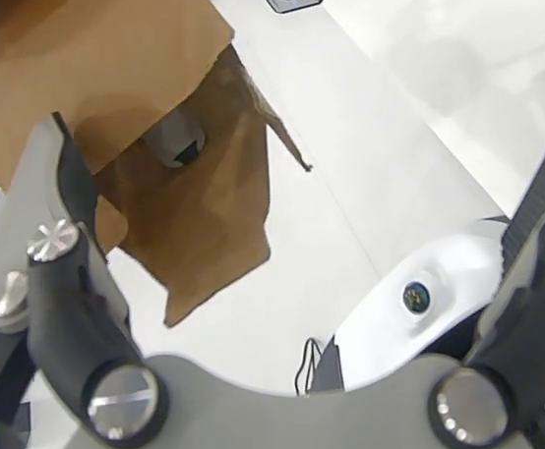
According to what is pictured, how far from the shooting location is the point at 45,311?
0.265 feet

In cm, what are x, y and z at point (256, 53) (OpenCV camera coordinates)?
(-4.8, -74.7, 202.3)

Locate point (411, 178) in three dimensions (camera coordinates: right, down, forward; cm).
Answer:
(41.4, -12.9, 136.8)

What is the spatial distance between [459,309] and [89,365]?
73.8cm

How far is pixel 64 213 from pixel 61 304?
21 millimetres

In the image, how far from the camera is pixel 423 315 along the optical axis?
0.790 m

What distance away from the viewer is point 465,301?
732 millimetres

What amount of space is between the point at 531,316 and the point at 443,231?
129.1 centimetres

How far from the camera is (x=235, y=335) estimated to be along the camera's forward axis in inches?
83.71

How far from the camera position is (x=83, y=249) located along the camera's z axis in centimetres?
8.9

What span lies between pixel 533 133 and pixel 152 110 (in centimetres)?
30.0

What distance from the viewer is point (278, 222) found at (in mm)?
1881

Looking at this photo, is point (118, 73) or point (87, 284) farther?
point (118, 73)

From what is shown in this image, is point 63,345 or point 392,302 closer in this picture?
point 63,345

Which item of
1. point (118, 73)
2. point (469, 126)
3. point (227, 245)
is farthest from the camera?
point (469, 126)

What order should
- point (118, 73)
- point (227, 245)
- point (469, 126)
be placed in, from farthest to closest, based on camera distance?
point (469, 126)
point (227, 245)
point (118, 73)

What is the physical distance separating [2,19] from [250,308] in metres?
1.951

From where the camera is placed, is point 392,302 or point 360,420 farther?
point 392,302

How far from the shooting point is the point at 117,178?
187 millimetres

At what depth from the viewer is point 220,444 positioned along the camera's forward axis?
0.214ft

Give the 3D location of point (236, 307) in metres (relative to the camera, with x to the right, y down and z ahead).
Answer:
(-0.122, 0.323, 2.116)

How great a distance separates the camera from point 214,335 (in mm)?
2269
